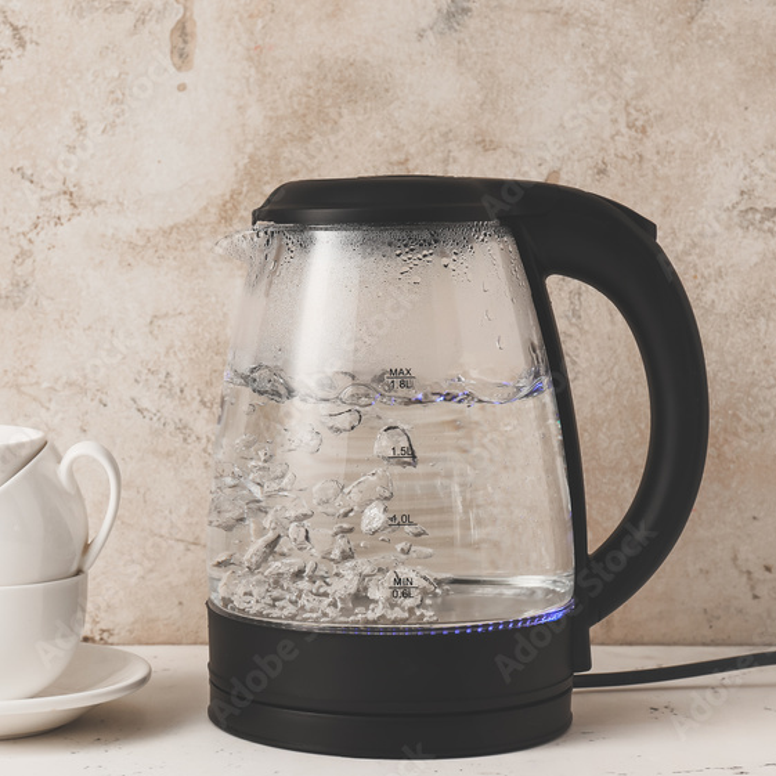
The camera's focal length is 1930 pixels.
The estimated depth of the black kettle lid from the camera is 784 millimeters.
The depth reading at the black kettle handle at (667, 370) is 803 millimeters.
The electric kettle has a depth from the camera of 795 millimeters.
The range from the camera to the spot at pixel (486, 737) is 787 millimeters.
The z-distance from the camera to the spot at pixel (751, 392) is 966 millimeters.
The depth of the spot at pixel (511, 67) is 957 millimeters.
